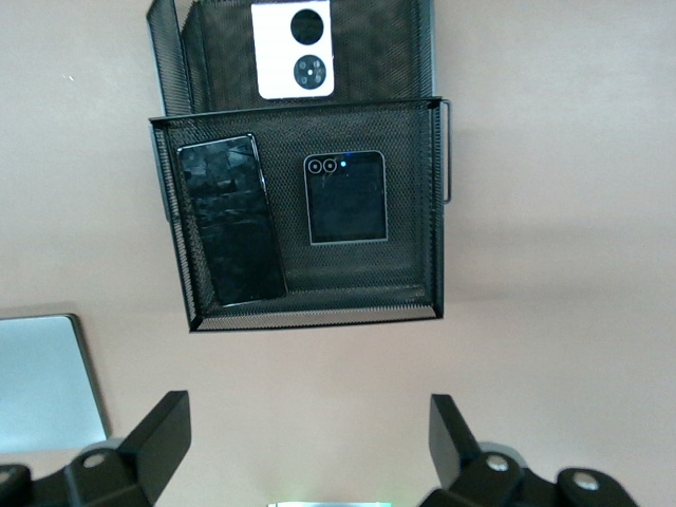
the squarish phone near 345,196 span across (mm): 70
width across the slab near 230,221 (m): 0.070
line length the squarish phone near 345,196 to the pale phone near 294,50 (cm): 15.3
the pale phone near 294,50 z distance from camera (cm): 39.0
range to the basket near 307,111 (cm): 35.6
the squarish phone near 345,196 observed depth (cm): 37.3
